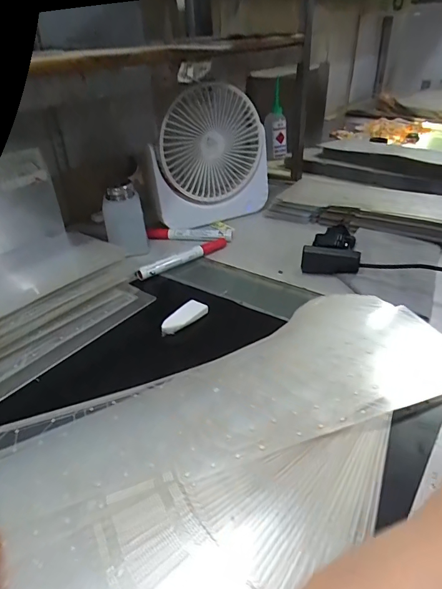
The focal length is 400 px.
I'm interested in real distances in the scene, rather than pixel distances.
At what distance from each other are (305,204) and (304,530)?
0.51m

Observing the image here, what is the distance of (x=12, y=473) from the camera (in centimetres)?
28.6

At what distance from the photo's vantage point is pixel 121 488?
0.27 meters

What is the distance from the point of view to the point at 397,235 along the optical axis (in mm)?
564

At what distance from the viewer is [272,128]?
94.0cm

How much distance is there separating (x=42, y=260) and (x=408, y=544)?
0.47 m

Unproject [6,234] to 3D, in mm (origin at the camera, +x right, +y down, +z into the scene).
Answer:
(-253, -71, 468)

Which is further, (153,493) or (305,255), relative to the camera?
(305,255)

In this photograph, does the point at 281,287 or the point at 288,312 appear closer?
the point at 288,312

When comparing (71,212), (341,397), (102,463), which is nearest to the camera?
(102,463)

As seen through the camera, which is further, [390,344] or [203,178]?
[203,178]

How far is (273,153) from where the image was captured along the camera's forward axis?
3.105ft

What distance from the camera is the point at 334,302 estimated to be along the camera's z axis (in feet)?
1.44

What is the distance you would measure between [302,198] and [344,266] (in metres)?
0.21

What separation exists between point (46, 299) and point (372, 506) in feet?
1.09

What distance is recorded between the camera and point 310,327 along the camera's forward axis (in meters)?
0.40

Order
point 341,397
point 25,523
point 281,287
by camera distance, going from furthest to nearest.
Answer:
point 281,287 → point 341,397 → point 25,523

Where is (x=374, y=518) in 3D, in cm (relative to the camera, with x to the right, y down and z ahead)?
(9.7, 14.2, 25.1)

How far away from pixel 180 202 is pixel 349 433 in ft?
1.42

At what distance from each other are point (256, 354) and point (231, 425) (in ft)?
0.27

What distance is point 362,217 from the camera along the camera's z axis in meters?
0.60

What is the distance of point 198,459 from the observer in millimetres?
282

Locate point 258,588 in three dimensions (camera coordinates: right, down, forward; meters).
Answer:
(0.021, 0.163, 0.220)
